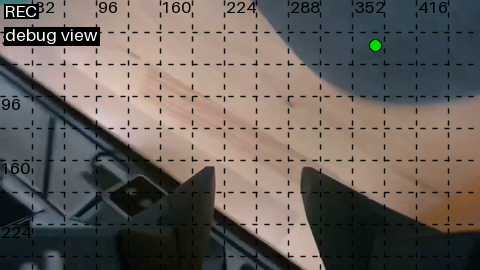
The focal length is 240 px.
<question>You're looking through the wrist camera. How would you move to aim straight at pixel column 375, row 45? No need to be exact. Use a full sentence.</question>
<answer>The lateral and vertical move bringing the gripper in line with pixel column 375, row 45 is 73 millimetres to the right and 54 millimetres up.</answer>
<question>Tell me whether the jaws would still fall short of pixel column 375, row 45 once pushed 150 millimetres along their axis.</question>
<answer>nope</answer>
